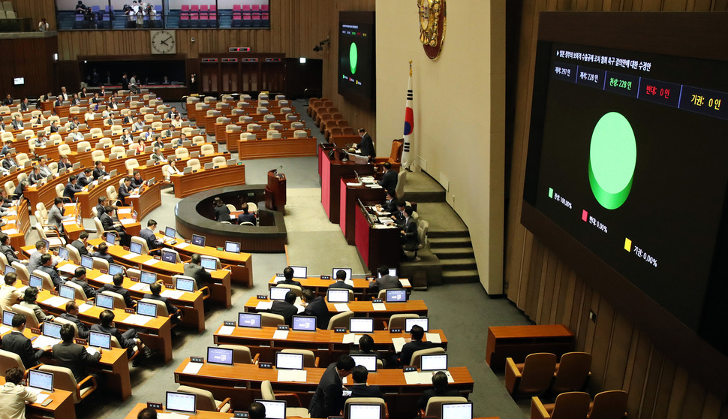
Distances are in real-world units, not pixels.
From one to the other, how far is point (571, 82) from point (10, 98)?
2458 cm

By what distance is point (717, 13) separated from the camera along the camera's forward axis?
5.51 m

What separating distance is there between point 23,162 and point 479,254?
1260cm

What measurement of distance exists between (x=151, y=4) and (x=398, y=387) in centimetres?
2993

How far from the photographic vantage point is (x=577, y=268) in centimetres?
799

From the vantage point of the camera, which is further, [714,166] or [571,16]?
[571,16]

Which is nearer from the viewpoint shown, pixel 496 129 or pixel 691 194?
pixel 691 194

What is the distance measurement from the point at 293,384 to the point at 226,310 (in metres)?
3.89

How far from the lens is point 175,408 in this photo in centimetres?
647

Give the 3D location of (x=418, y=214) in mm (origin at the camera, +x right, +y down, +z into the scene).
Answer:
(1104, 99, 13148)

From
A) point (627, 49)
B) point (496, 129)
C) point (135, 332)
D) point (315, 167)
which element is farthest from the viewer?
point (315, 167)

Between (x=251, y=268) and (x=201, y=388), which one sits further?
(x=251, y=268)

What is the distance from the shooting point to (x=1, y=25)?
27328 mm

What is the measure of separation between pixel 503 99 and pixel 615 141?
3394 millimetres

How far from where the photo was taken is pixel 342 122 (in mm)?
23984

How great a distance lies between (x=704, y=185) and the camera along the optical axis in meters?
5.79

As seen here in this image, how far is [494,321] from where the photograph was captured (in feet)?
34.1

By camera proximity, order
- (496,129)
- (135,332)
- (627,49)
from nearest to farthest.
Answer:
(627,49) → (135,332) → (496,129)

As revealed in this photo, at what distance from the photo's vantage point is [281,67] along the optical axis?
3247 centimetres

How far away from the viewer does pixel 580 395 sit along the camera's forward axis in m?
6.96

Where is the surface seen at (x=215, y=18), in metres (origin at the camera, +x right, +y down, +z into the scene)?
(-7.28, -9.38, 31.83)

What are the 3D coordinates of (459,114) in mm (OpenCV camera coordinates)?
(1813, -1798, 12281)

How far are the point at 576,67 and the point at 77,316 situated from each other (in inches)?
289
